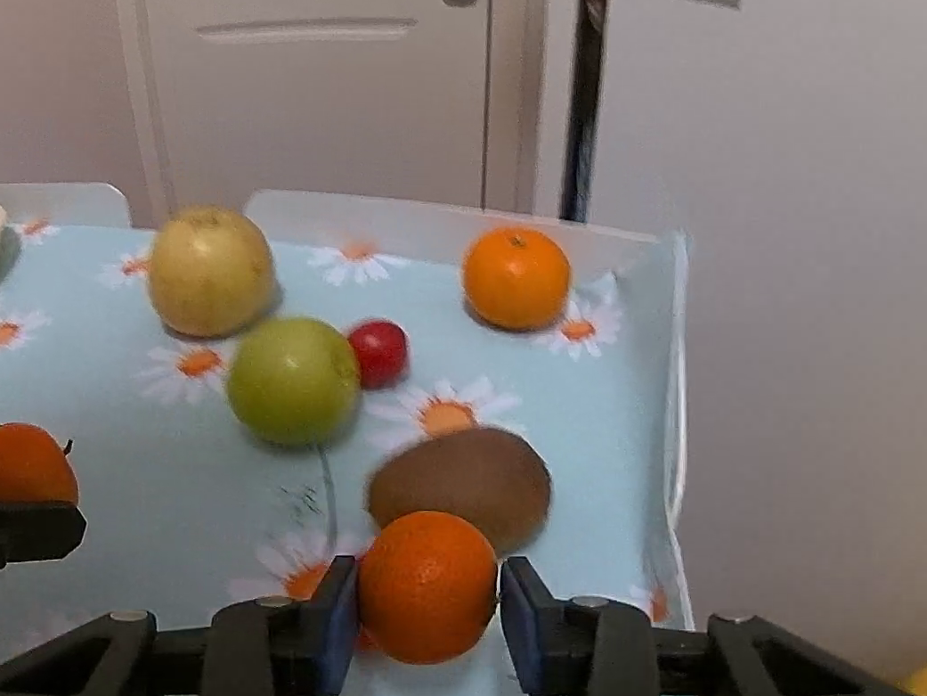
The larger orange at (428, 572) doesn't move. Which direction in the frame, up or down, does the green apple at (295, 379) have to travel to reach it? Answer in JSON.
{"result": "down"}
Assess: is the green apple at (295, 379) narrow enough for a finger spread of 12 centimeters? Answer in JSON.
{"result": true}
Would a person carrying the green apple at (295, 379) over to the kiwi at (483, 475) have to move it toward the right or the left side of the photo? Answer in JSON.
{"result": "right"}
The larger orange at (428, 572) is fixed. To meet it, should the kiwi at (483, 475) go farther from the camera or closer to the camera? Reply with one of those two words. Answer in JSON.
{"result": "closer"}
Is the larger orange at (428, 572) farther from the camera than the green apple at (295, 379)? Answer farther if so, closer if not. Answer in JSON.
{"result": "closer"}
